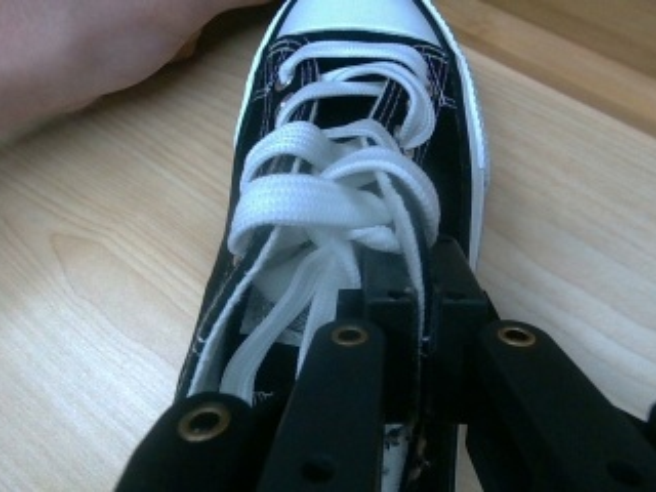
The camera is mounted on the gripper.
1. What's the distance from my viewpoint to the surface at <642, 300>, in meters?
The surface at <642, 300> sits about 0.171 m away.
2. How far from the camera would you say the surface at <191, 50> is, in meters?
Estimated at 0.230 m.
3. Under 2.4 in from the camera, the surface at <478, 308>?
no
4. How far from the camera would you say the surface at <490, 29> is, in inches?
8.4 in or so.
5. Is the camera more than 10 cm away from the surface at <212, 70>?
yes
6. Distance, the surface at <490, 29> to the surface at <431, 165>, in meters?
I get 0.125 m.
